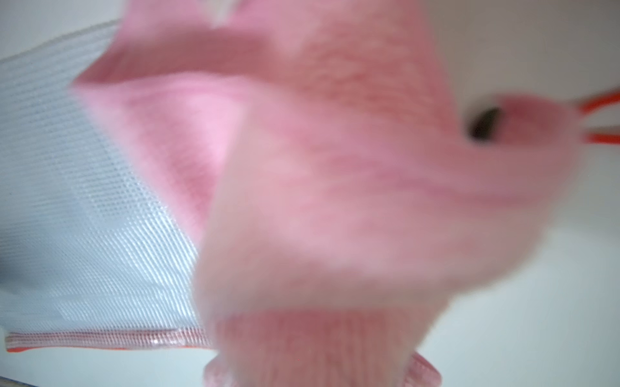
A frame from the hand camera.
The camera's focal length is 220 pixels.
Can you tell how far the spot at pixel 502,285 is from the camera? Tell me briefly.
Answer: 11.7 cm.
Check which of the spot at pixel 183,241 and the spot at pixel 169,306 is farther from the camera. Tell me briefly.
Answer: Farther: the spot at pixel 169,306
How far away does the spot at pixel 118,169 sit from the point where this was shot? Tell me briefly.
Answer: 9.6 cm, roughly.
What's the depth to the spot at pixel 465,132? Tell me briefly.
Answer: 8.7 cm, roughly.
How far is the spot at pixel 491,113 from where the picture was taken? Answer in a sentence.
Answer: It's roughly 8.7 cm from the lens.
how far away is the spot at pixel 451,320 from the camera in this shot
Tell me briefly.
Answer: Somewhere near 13.1 cm.
